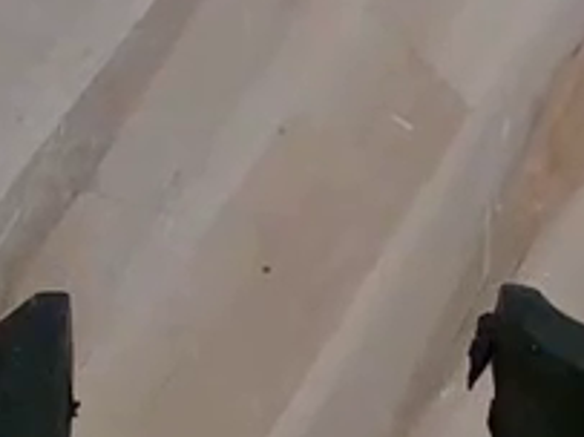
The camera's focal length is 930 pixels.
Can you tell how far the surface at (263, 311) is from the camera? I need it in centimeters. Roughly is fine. 23 centimeters
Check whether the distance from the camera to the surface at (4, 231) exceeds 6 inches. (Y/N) Y
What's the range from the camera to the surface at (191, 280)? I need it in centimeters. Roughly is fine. 22 centimeters
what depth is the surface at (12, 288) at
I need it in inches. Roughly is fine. 8 inches
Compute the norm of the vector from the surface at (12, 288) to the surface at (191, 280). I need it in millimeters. 42 millimeters
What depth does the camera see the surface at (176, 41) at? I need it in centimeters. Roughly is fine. 22 centimeters
